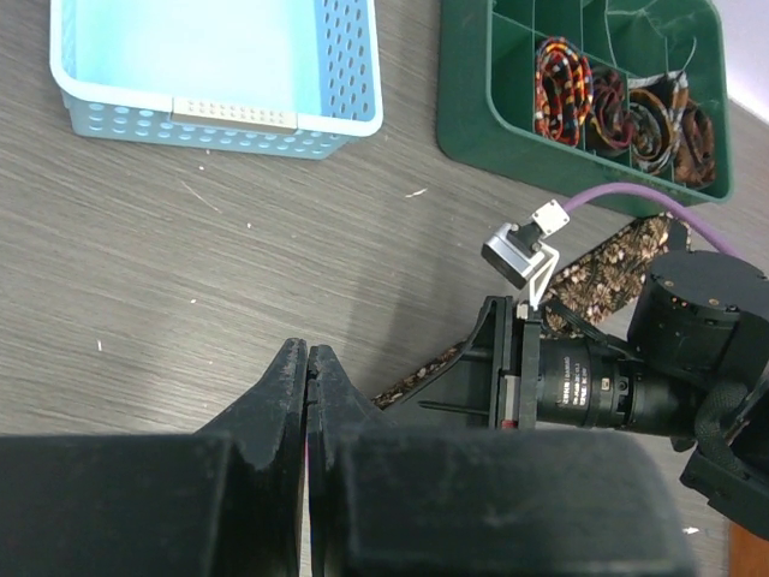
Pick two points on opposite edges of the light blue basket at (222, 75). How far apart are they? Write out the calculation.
Physical size ≈ 20.6 cm
Edges: (55, 79), (380, 79)
Apparent size = 380 − 55 = 325 px
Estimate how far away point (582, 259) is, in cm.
52.4
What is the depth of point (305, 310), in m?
0.405
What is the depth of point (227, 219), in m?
0.392
